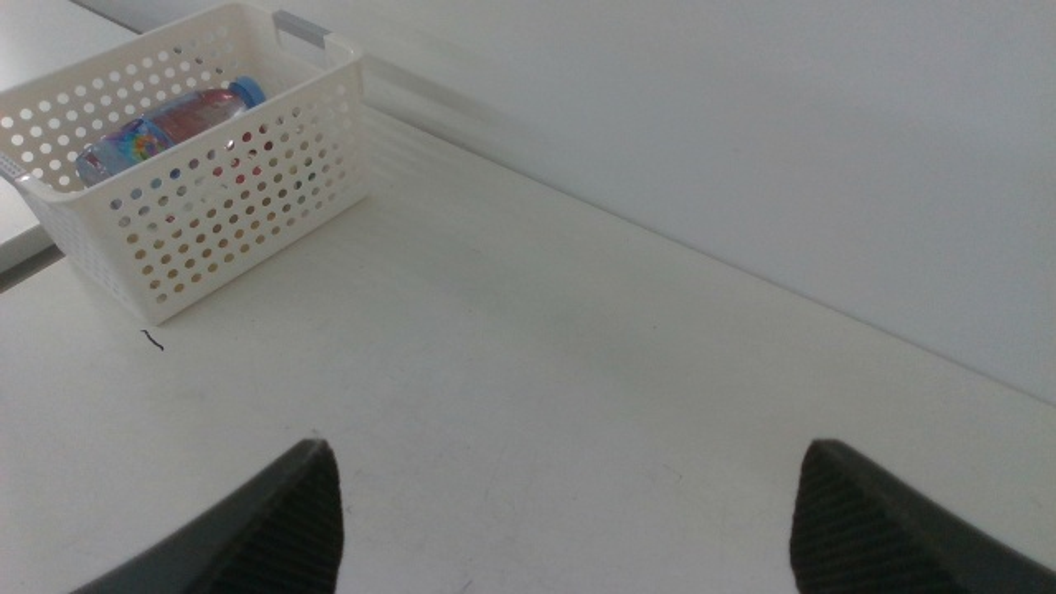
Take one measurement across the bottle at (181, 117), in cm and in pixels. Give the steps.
Physical span ≈ 17.4 cm
Endpoints: (78, 170), (255, 81)
Span in pixels = √((255 - 78)² + (170 - 81)²) = 198 px
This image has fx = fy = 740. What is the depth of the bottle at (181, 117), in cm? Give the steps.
Distance from the camera = focal length · physical span / span in pixels = 740 · 17.4 / 198 = 65.0 cm
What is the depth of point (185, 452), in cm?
51.6
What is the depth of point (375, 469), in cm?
50.8
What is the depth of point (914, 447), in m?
0.526
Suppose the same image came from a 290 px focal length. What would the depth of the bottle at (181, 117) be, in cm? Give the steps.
Distance from the camera = focal length · physical span / span in pixels = 290 · 17.4 / 198 = 25.5 cm
